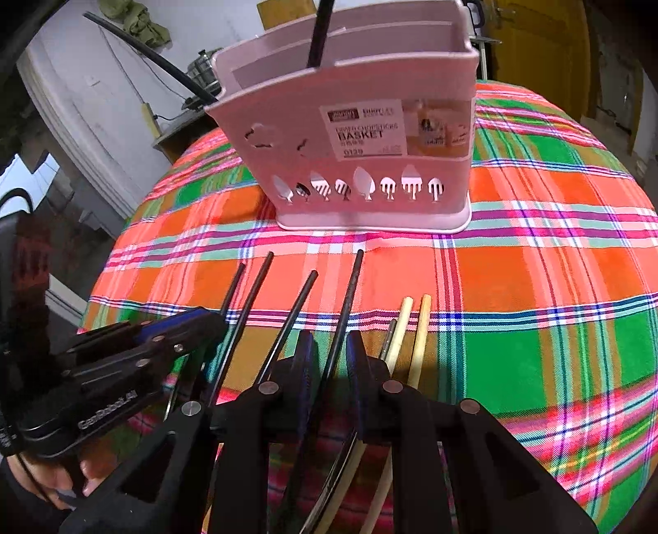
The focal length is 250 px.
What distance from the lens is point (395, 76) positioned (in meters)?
0.08

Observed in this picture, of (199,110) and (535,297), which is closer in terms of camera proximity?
(535,297)

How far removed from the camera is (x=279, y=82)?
0.09 m

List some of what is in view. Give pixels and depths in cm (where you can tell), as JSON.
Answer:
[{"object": "desk", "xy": [534, 287], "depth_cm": 10.6}, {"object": "pink chopstick basket", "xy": [370, 123], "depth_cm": 10.1}, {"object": "long black curved handle", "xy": [156, 61]}]

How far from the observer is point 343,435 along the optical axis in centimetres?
10.4

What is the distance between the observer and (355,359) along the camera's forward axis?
0.10m

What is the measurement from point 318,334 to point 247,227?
0.12 metres

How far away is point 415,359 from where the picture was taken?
0.359 ft

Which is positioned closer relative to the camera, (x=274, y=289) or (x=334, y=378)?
(x=334, y=378)

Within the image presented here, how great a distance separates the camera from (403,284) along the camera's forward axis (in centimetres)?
13.6

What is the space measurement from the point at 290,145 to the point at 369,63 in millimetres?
66

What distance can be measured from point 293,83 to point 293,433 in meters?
0.13

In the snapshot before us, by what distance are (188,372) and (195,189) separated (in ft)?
0.77

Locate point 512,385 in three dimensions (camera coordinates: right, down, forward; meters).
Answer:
(0.088, 0.053, 0.088)

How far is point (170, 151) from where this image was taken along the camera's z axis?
3.701 ft

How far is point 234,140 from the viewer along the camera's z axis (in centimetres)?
12.9

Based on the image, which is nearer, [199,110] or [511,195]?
[511,195]

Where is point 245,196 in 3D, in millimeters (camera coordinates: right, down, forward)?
(-79, -77, 228)
